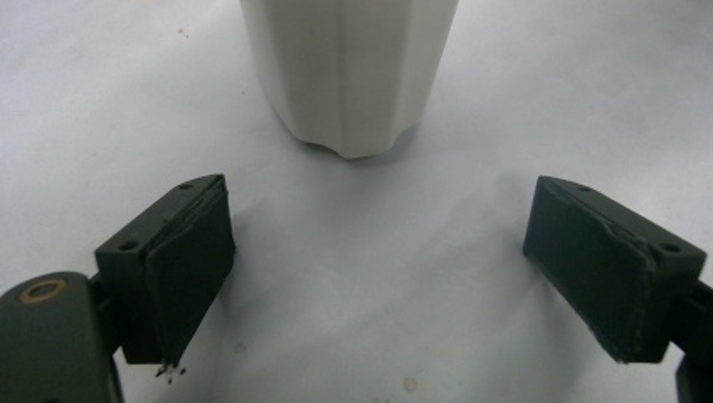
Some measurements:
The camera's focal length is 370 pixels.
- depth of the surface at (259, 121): 0.119 m
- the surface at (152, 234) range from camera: 0.064 m
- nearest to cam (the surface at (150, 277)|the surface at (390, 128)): the surface at (150, 277)
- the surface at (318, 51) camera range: 0.075 m
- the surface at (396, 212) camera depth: 0.107 m
